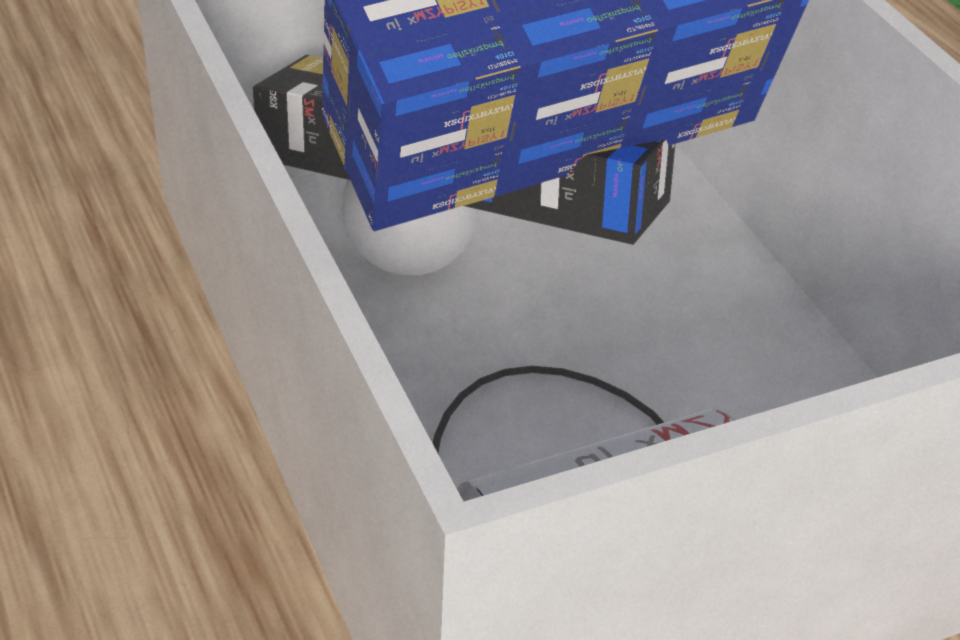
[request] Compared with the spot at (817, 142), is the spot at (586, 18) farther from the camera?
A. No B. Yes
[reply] A
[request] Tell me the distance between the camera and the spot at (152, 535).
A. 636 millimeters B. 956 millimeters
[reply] A
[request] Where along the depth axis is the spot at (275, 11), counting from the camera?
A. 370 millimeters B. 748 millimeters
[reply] B
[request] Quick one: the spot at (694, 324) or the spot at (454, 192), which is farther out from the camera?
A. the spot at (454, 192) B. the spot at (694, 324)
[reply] B
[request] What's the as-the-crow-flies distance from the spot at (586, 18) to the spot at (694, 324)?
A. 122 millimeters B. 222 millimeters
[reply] B
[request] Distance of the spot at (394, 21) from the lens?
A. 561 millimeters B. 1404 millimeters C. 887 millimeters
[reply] A
